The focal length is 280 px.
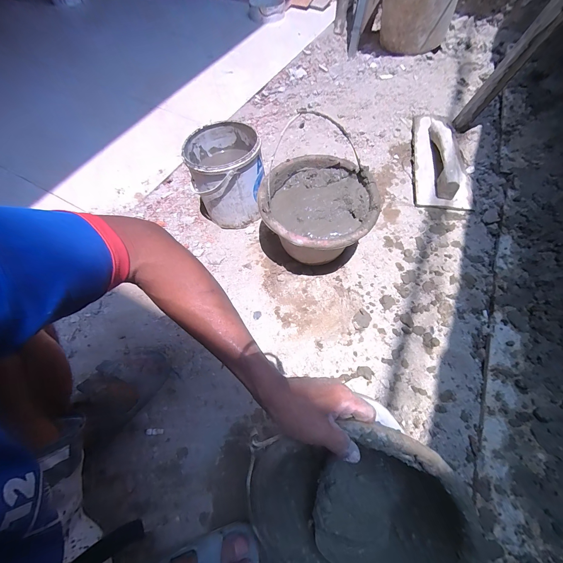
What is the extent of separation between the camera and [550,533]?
1.330 ft

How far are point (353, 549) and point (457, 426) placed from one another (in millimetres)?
274

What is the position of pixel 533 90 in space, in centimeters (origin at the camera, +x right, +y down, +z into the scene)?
(85.6, -64.8, 93.4)

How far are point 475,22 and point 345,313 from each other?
4.670 feet

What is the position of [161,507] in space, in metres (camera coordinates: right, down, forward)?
(-0.205, 0.386, 0.469)

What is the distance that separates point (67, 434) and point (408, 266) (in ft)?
2.245

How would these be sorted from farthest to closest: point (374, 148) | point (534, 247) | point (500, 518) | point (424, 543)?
point (374, 148), point (534, 247), point (500, 518), point (424, 543)

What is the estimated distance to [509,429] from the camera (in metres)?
0.476

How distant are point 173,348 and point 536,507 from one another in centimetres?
68.1

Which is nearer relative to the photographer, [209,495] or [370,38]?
[209,495]

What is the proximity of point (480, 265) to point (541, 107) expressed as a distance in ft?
2.271

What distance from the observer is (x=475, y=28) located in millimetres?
1142

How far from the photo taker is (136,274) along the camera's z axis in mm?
286

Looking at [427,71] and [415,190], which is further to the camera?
[427,71]

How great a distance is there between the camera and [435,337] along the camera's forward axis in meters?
0.566

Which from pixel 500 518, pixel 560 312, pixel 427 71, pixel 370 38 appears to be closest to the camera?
pixel 500 518

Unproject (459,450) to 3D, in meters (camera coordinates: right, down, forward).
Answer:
(0.308, 0.293, 0.477)

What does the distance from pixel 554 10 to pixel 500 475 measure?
972 millimetres

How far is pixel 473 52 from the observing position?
1.109 m

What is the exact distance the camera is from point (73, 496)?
0.351 metres

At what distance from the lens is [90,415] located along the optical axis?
46.7 centimetres

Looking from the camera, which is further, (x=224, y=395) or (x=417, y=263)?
(x=417, y=263)

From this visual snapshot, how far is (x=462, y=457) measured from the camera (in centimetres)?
47.4
